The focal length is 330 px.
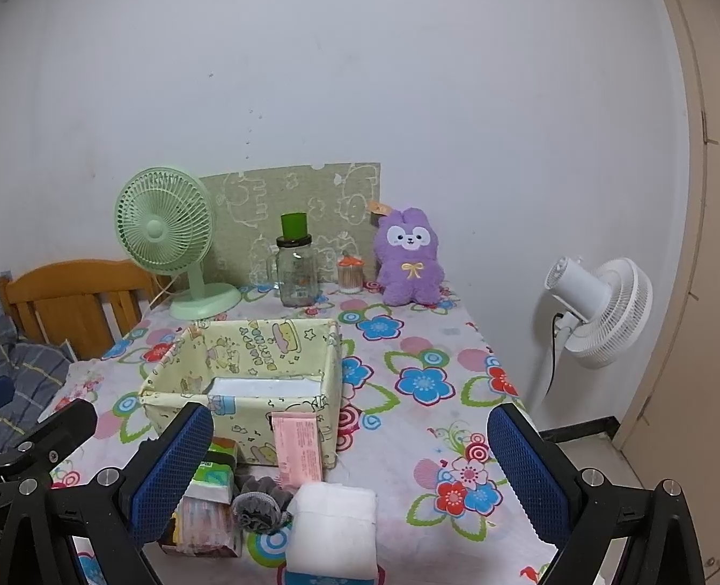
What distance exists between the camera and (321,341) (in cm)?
41.0

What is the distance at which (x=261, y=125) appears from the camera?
669mm

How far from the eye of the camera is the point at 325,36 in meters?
0.587

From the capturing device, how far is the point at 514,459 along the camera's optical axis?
83 millimetres

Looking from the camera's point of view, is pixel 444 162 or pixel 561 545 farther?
pixel 444 162

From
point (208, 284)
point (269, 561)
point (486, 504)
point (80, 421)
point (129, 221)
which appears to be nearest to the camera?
point (80, 421)

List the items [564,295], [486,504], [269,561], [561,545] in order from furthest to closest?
[564,295], [486,504], [269,561], [561,545]

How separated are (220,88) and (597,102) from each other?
0.981m

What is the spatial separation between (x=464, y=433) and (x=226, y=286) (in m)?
0.622

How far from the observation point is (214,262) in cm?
78.9

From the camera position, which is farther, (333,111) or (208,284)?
(208,284)

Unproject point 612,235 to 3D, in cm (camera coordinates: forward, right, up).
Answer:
(76.2, 74.9, 18.1)

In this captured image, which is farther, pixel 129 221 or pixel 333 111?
pixel 333 111

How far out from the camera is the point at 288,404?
10.46 inches

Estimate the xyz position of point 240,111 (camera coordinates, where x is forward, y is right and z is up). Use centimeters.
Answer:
(65.2, -27.4, 42.5)

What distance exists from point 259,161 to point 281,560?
0.745 metres

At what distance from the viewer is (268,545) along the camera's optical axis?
0.717ft

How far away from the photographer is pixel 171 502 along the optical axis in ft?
0.218

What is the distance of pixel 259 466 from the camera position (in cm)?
30.3

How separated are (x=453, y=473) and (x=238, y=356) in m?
0.303

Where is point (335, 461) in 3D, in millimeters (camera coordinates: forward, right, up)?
(314, -25, -177)

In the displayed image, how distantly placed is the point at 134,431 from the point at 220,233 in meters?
0.544

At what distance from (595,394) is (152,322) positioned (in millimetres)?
1458
